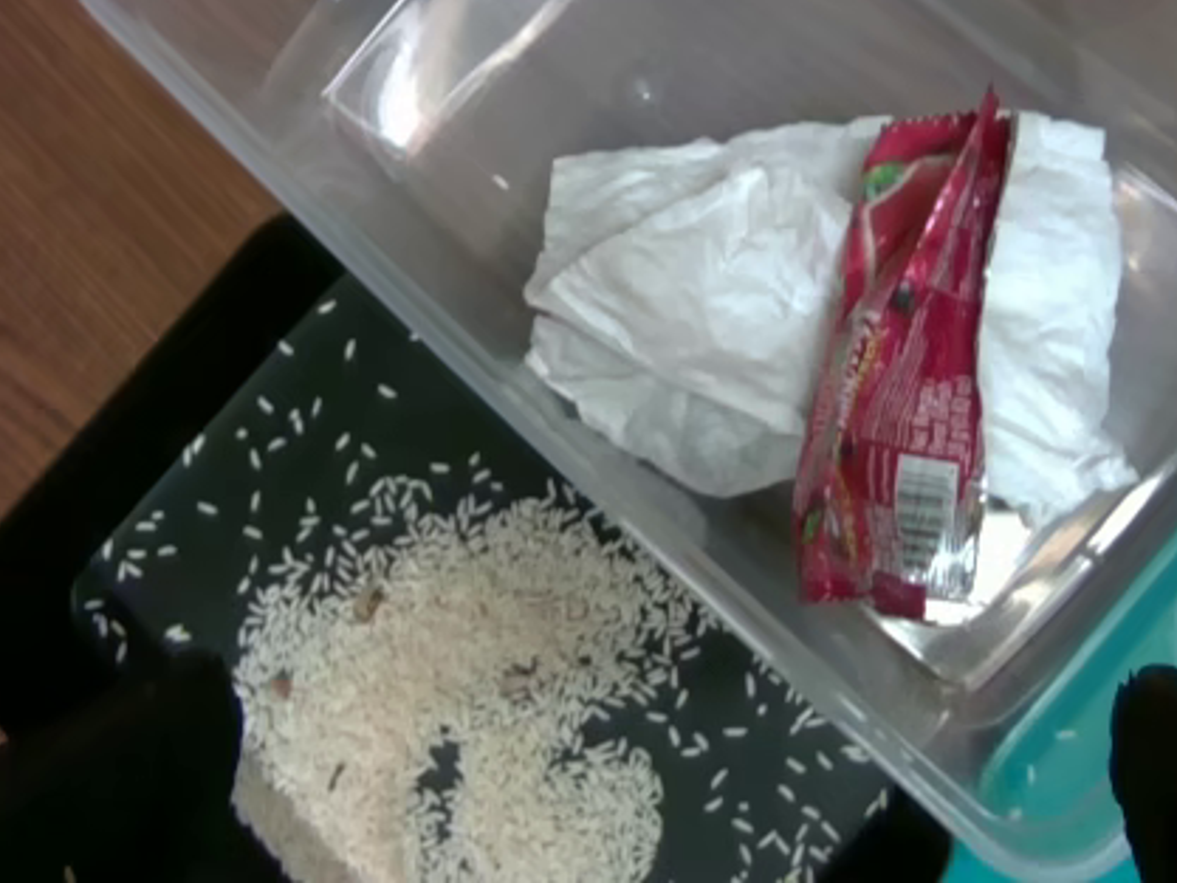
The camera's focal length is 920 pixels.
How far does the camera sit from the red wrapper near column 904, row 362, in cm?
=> 23.6 centimetres from the camera.
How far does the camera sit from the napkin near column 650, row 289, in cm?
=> 23.5 centimetres from the camera.
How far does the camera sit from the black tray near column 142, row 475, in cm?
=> 30.9 centimetres from the camera.
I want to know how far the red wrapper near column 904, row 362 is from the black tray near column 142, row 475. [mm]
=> The distance is about 254 millimetres.
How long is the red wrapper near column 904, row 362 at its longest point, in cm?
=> It's 13.1 centimetres long.
